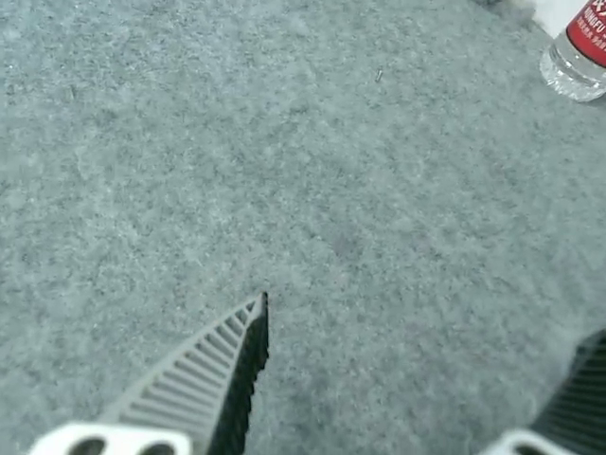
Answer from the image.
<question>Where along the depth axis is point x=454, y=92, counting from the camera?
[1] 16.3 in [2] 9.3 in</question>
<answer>[2]</answer>
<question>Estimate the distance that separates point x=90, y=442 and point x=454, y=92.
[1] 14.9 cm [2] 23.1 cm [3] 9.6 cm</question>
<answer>[2]</answer>
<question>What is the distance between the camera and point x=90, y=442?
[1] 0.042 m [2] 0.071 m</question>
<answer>[2]</answer>
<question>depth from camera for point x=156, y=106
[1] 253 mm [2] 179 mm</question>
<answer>[2]</answer>
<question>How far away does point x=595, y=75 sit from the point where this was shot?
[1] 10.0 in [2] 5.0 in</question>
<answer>[1]</answer>
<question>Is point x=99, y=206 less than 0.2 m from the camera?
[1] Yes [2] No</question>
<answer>[1]</answer>
